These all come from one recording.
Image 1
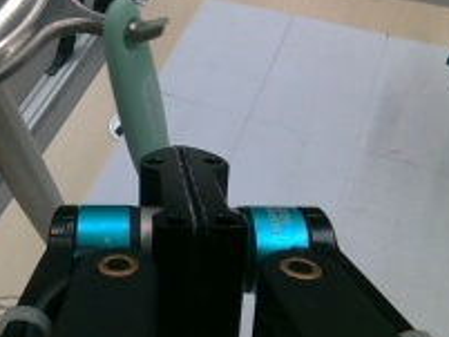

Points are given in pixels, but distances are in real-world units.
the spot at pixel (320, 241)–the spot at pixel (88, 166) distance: 49.1 cm.
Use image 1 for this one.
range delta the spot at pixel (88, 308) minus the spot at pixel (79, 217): -2.7 cm.
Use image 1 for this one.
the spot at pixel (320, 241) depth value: 9.0 cm.
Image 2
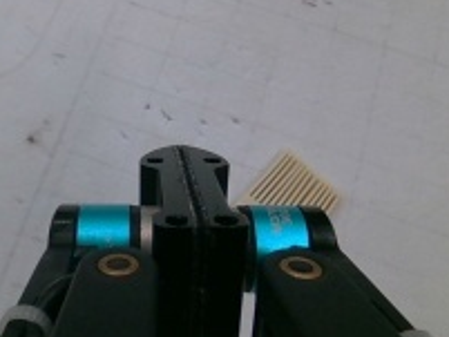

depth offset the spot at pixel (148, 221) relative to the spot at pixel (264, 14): -16.1 cm.
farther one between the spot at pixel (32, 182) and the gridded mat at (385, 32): The gridded mat at (385, 32).
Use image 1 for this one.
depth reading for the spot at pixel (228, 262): 8.7 cm.
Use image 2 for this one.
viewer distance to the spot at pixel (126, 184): 19.9 cm.
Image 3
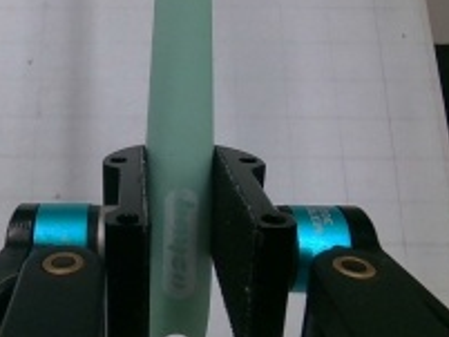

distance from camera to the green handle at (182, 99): 11.0 cm.
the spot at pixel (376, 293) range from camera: 6.8 cm.
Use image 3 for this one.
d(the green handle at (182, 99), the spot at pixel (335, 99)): 14.9 cm.
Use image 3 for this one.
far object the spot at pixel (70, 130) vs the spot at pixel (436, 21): The spot at pixel (436, 21).
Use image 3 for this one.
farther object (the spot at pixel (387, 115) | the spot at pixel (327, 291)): The spot at pixel (387, 115).
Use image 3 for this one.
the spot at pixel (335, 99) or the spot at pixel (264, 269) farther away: The spot at pixel (335, 99).
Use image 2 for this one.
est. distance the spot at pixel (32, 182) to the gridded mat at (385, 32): 17.7 cm.
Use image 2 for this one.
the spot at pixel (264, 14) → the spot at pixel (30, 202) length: 13.9 cm.
